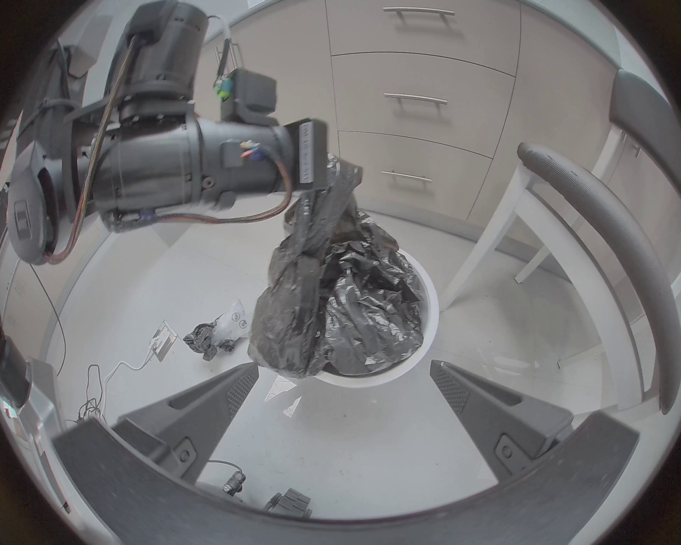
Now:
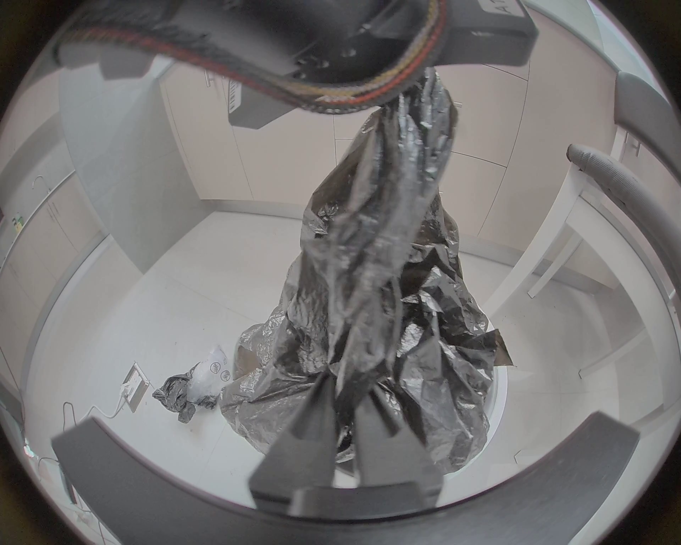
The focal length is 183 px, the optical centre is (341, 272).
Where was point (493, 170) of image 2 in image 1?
[479, 161]
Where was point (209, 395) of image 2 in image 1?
[229, 339]
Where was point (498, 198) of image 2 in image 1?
[484, 187]
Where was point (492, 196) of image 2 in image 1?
[479, 185]
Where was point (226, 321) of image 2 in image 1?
[244, 283]
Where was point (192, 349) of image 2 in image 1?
[215, 306]
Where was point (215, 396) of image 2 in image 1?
[233, 340]
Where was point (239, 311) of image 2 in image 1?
[255, 275]
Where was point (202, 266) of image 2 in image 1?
[224, 239]
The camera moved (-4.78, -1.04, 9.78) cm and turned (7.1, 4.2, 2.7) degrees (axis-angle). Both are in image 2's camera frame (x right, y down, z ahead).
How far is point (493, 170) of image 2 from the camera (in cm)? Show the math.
Match in image 1: (479, 161)
Lens distortion: too large to triangulate
Estimated depth: about 33.6 cm
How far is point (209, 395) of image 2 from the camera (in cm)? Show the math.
Match in image 1: (229, 339)
Lens distortion: too large to triangulate
Estimated depth: about 28.7 cm
